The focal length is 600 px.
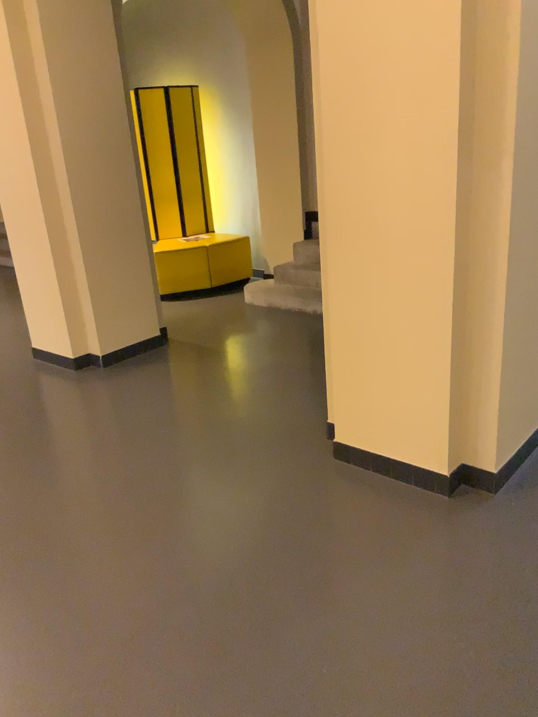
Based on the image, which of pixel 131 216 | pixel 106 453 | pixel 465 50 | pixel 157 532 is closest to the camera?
pixel 465 50

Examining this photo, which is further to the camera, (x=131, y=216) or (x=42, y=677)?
(x=131, y=216)

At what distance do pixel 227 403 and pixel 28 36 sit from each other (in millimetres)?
2399

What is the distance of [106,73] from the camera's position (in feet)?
12.4

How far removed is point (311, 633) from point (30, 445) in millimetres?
1926

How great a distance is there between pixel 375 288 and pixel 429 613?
3.80 ft

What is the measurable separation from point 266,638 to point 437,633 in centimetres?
50

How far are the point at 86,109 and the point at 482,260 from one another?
2.74 m

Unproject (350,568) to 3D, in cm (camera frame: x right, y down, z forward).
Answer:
(28, 74, 203)

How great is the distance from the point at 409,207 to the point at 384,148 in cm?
23

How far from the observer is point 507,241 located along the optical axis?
2055mm

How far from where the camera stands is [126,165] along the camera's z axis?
13.1ft

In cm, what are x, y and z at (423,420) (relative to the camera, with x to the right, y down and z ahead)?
(61, 27, 235)

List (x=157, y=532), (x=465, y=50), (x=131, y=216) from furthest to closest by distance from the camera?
(x=131, y=216) > (x=157, y=532) > (x=465, y=50)

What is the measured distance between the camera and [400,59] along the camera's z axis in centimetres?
199

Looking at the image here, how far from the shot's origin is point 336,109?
2.18 metres

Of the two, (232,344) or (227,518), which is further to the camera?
(232,344)

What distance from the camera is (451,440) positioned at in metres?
2.33

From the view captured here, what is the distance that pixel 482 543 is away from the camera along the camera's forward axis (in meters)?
2.10

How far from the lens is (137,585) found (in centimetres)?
203

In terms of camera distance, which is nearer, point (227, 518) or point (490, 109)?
point (490, 109)

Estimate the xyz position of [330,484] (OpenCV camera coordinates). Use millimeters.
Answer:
(266, 568, 2535)

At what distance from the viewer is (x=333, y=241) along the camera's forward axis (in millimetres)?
2354
